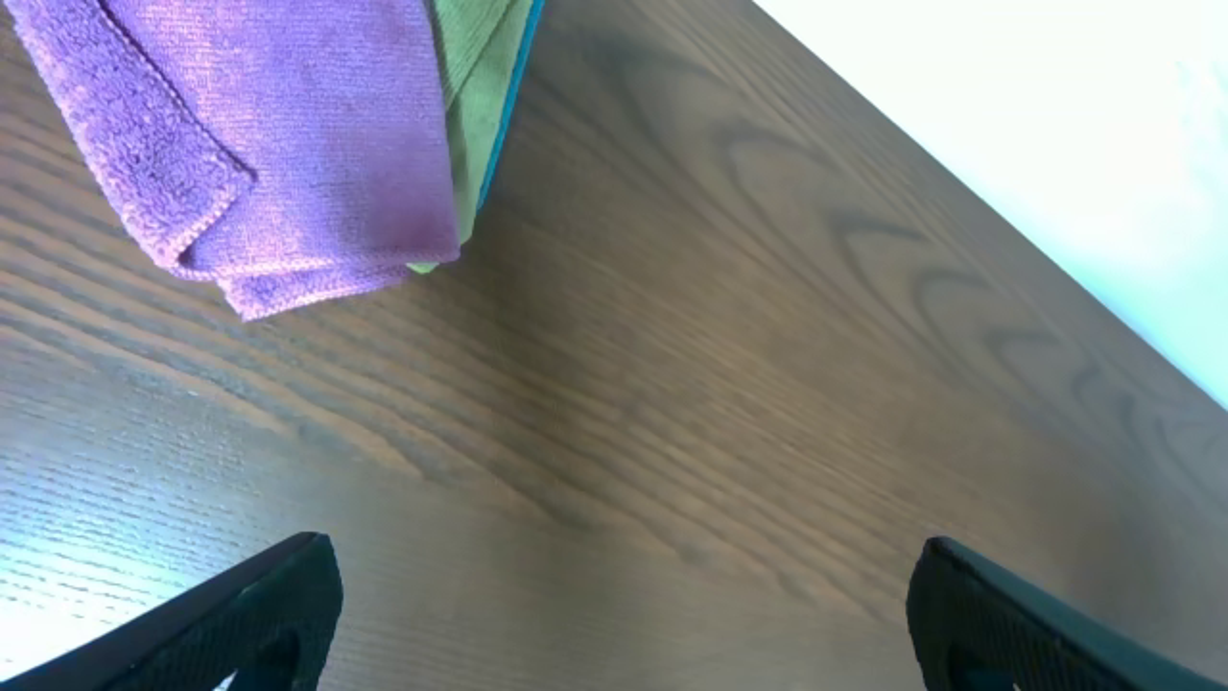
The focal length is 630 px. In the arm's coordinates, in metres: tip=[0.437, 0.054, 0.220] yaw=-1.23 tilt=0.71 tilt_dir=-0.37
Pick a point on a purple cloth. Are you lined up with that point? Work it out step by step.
Purple cloth: pixel (254, 106)
Going straight down, the gripper lands at: (381, 440)
Offset right in the image ≈ -0.056 m
Offset up in the image ≈ 0.115 m
Image right, in the arm's axes = (cos(yaw), sin(yaw)) = (cos(-1.23), sin(-1.23)) = (0.334, -0.942)
Image up, in the arm's axes = (-sin(yaw), cos(yaw)) = (0.942, 0.334)
Move = offset right * image right + offset up * image up = -0.056 * (0.334, -0.942) + 0.115 * (0.942, 0.334) = (0.090, 0.091) m
New position = tip + move = (0.437, 0.054) + (0.090, 0.091) = (0.527, 0.145) m
Length of the move = sqrt(0.090^2 + 0.091^2) = 0.128 m
Lined up (within 0.02 m)? 0.128 >= 0.02, so no
